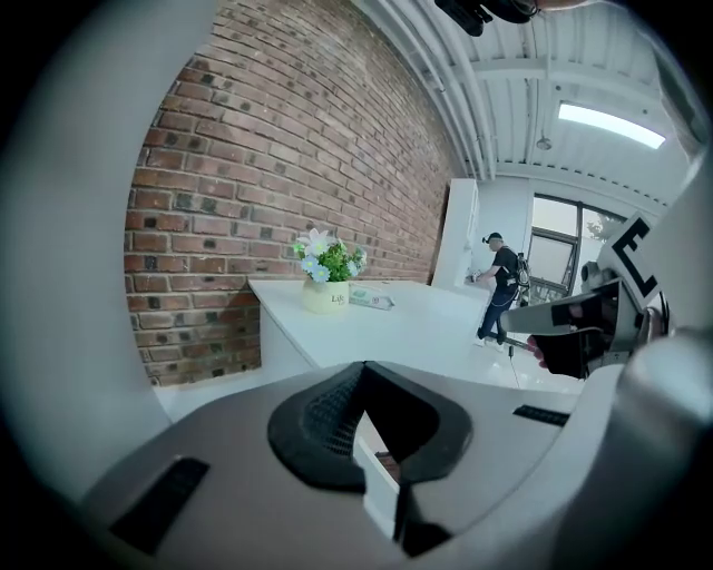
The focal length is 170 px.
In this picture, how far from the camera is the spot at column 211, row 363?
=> 46.9 centimeters
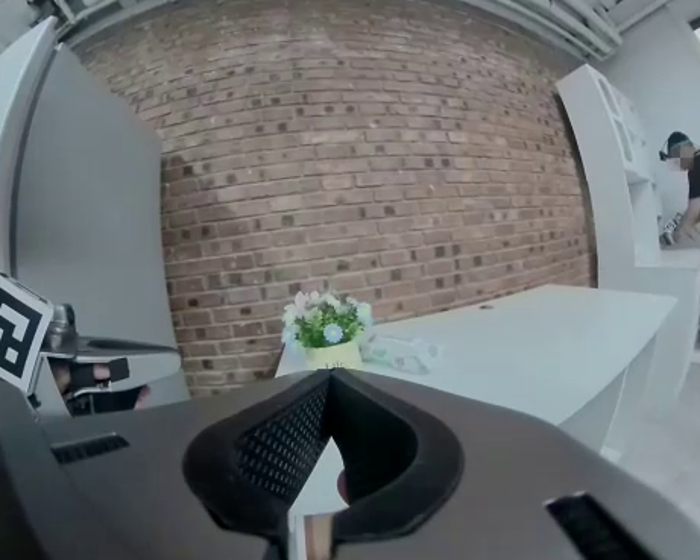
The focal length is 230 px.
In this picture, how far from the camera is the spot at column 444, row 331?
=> 66.3 centimeters
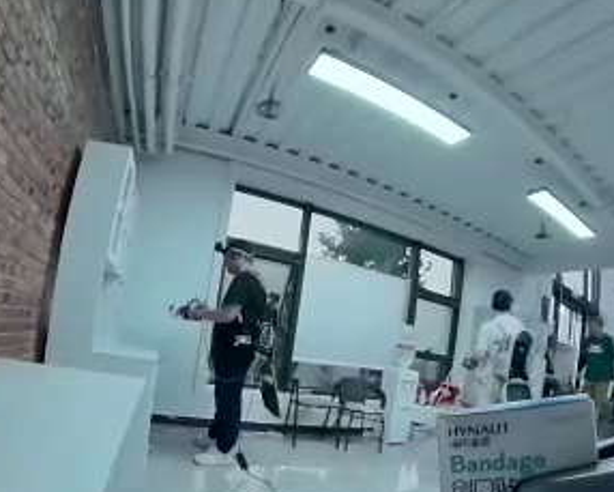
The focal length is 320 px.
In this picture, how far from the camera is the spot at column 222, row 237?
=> 307.8 centimeters
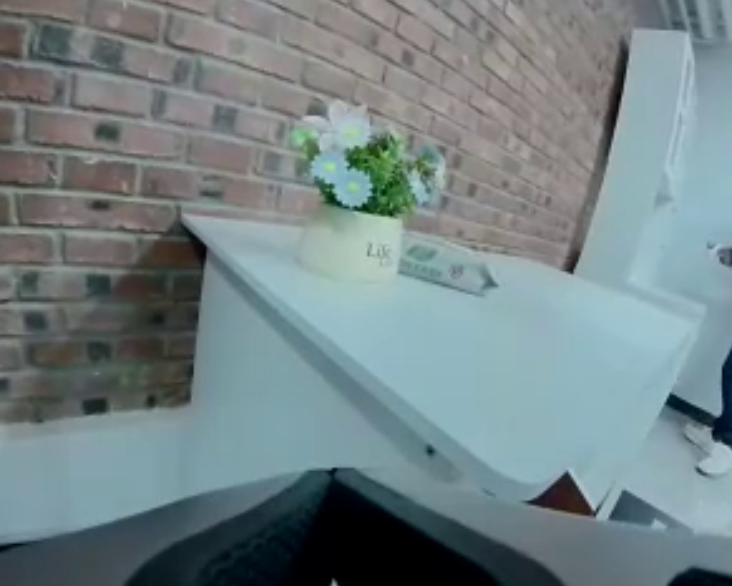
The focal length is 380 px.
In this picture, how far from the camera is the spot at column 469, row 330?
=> 36.5 centimeters
